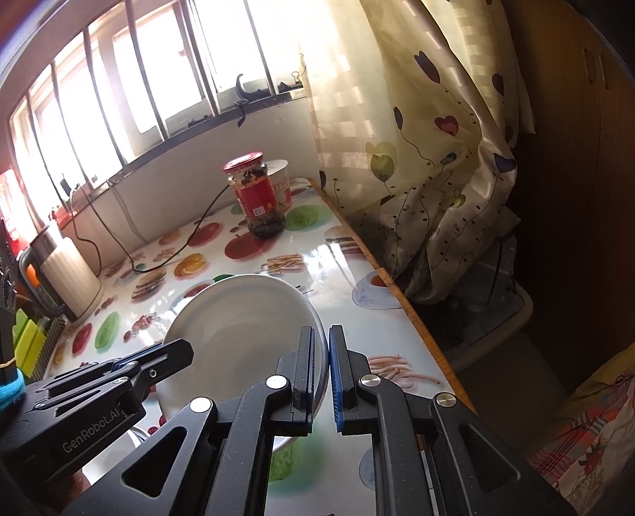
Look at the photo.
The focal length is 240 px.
The picture puts the point at (357, 279) at a depth of 0.28 m.
The distance of the point at (357, 279) from the point at (212, 194) is about 0.46 m.
Looking through the camera, the point at (212, 194) is about 0.55 m away.
Between the point at (228, 189) and the point at (432, 248), the greater distance from the camera belongs to the point at (228, 189).
